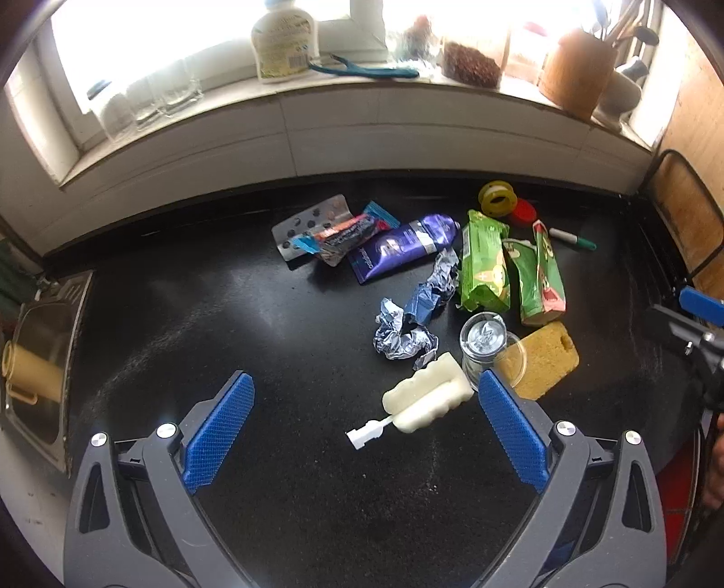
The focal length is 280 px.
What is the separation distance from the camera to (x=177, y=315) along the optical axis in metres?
0.305

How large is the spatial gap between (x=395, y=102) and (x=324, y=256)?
0.201 meters

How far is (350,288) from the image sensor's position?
1.046 feet

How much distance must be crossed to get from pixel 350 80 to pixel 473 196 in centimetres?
24.9

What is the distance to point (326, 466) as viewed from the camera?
22.9cm

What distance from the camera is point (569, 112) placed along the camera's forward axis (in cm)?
24.7

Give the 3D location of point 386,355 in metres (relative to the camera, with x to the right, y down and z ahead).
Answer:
(0.022, 0.059, 0.265)

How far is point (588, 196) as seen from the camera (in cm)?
36.9

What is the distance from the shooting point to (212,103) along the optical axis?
0.246m

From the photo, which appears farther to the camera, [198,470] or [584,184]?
[584,184]

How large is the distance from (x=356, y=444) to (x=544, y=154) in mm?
464

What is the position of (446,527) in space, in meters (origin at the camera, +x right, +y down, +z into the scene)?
(0.082, 0.230, 0.194)

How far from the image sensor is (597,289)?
313 millimetres

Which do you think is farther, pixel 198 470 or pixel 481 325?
pixel 481 325

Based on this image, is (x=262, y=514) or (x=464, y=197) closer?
(x=262, y=514)

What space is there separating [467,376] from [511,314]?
10.1 centimetres

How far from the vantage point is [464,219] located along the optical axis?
0.368m

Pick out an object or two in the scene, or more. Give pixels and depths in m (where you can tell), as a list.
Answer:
- snack wrapper (348, 235): 0.301 m
- sink (40, 362)
- pill blister (312, 222): 0.354 m
- black counter (226, 317): 0.304 m
- clear plastic cup (486, 348)
- white foam brush (430, 394): 0.237 m
